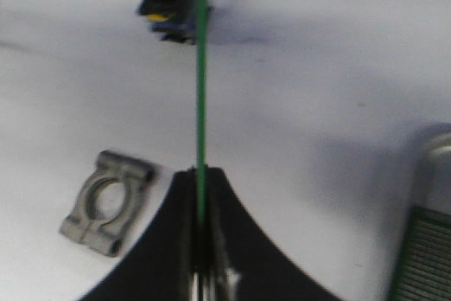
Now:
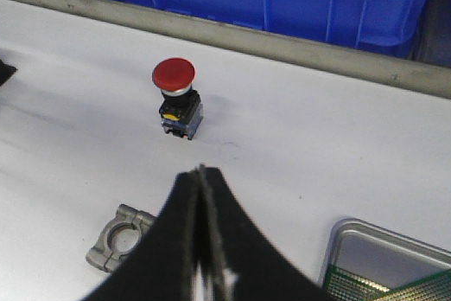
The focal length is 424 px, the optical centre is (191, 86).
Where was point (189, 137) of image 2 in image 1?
[192, 41]
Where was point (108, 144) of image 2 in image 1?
[90, 69]
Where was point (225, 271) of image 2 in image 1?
on the gripper
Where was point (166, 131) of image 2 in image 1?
[161, 37]
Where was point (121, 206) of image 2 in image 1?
[102, 154]
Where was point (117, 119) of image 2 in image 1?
[99, 34]
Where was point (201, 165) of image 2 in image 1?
[212, 80]
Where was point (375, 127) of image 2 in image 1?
out of view
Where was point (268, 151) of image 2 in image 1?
[307, 43]
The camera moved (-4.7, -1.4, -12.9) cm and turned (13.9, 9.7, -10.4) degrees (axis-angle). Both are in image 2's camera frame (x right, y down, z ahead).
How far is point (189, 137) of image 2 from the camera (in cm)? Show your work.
Same point in image 1: (192, 41)
Lens distortion: small
With the camera's turn undone = (192, 41) rotated by (-13.9, -9.7, 10.4) degrees = (118, 138)
Disparity in x = 118 - 189 = -71 px
Pixels from centre = 118 - 191 = -73 px
Depth = (focal length × move right - pixels from centre × move ahead) / disparity = (424 × (-4.7) - (-73) × (-12.9)) / (-71) = (-1992.8 - 941.7) / (-71) = -2934.5 / (-71) = 41.3 cm
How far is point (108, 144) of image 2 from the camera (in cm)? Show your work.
Same point in image 1: (90, 69)
Lens distortion: small
With the camera's turn undone = (90, 69) rotated by (-13.9, -9.7, 10.4) degrees = (4, 148)
Disparity in x = 4 - 108 = -104 px
Pixels from centre = 4 - 191 = -187 px
Depth = (focal length × move right - pixels from centre × move ahead) / disparity = (424 × (-4.7) - (-187) × (-12.9)) / (-104) = (-1992.8 - 2412.3) / (-104) = -4405.1 / (-104) = 42.4 cm
